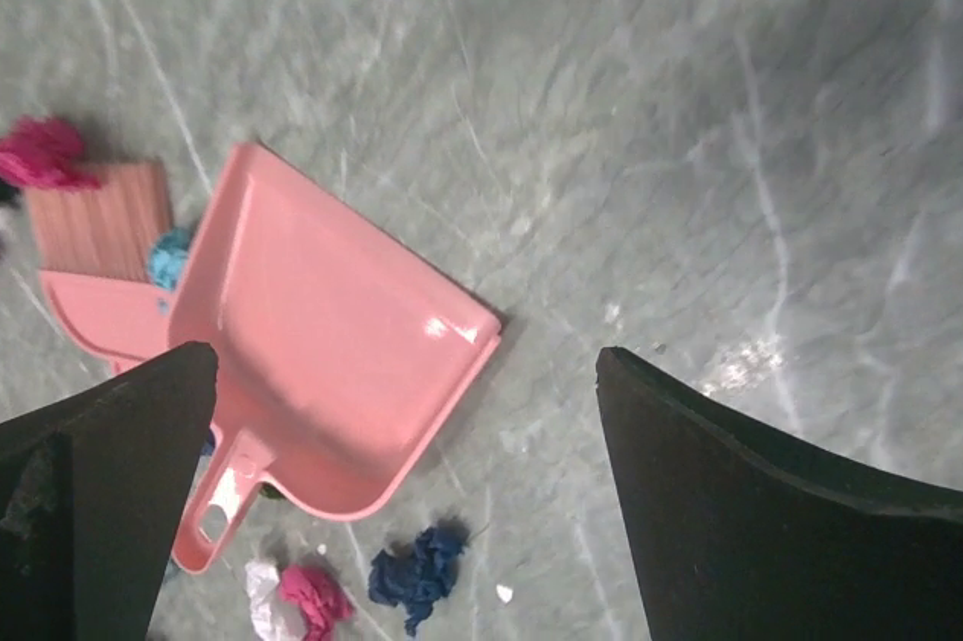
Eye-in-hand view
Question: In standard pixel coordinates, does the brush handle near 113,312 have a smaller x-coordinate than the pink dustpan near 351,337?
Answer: yes

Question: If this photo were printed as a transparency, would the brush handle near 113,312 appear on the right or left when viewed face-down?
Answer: right

